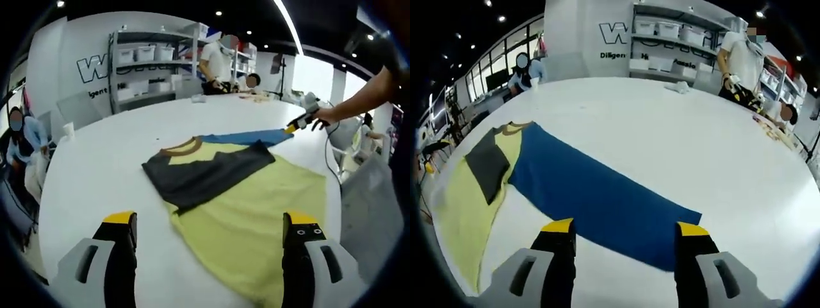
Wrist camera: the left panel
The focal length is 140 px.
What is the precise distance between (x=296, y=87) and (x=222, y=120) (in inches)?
213.06

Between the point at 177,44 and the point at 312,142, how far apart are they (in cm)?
315.0

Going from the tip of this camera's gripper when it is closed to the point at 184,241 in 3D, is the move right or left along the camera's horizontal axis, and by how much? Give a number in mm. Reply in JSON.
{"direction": "left", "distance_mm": 31}

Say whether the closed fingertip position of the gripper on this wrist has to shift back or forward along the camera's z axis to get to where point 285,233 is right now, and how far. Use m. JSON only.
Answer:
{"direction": "back", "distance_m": 0.045}

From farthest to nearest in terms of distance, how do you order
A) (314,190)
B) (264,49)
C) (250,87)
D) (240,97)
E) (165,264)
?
(264,49) > (250,87) > (240,97) > (314,190) > (165,264)

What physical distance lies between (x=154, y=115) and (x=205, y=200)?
612 mm

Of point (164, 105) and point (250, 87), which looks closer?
point (164, 105)

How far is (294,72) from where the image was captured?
3.85 metres

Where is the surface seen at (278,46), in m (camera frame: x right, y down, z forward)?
(2.919, -4.386, 3.697)

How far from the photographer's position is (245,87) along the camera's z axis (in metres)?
2.00

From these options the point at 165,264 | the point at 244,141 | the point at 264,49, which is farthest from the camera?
the point at 264,49

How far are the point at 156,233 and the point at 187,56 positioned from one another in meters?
3.25

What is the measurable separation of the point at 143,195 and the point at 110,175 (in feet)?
0.41

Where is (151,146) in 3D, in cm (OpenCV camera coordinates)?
(-17.6, -2.2, 40.4)

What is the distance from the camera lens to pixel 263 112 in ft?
2.83

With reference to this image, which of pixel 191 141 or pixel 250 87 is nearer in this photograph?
pixel 191 141

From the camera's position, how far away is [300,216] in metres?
0.09

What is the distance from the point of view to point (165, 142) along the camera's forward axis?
432 mm

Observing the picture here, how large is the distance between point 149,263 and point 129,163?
0.26 m

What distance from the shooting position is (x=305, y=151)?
0.42m

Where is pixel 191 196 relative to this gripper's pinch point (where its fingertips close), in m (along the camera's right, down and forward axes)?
(-0.027, 0.028, 0.114)

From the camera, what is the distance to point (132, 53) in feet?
4.44

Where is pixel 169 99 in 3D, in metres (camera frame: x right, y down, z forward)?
(-0.802, -1.155, 2.695)

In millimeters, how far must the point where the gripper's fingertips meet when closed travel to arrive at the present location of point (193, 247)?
94

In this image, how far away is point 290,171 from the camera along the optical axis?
12.56 inches

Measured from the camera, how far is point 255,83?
1972mm

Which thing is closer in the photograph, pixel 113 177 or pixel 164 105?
pixel 113 177
